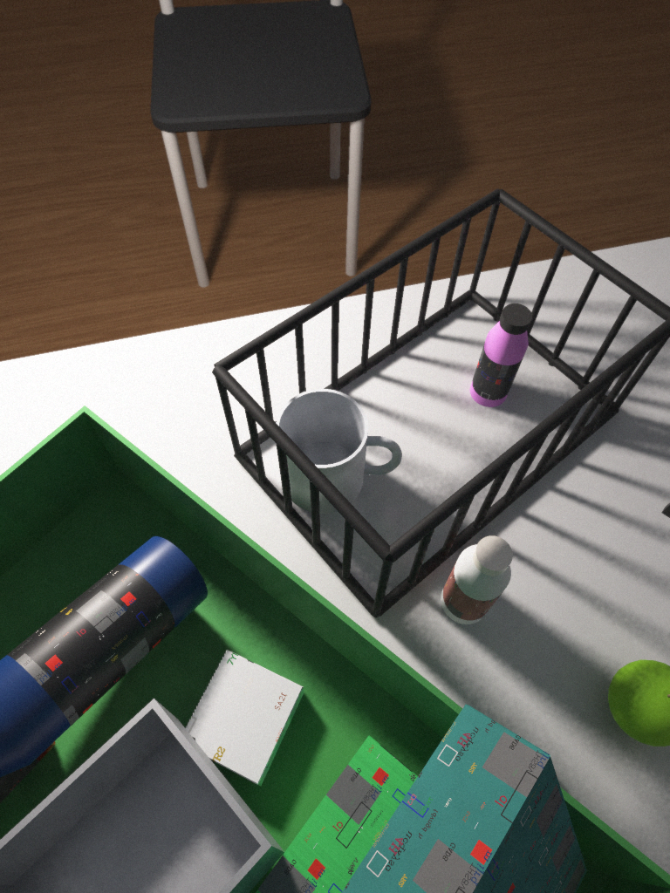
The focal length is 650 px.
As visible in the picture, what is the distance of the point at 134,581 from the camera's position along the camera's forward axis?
21.63 inches

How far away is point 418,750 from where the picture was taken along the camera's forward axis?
57.3 cm

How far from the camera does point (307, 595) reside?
532 millimetres

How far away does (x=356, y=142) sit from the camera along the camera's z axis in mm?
1351

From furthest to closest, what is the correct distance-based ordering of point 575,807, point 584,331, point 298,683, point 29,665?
point 584,331 → point 298,683 → point 29,665 → point 575,807

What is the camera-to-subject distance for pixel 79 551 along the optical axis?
0.662 meters

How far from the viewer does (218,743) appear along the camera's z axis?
54.9cm

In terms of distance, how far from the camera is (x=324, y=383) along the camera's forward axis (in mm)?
772

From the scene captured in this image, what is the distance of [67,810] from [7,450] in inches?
15.43

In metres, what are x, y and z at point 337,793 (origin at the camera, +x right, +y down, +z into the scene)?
(0.002, 0.269, 0.504)

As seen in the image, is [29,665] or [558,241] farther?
[558,241]

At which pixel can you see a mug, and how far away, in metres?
[331, 441], 0.724 metres

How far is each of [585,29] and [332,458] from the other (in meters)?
2.319

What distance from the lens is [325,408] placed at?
668 mm

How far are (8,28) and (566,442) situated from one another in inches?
99.46

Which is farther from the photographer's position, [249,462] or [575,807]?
[249,462]

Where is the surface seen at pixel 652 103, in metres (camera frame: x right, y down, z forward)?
(1.010, -1.091, 2.064)

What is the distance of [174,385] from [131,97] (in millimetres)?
1712
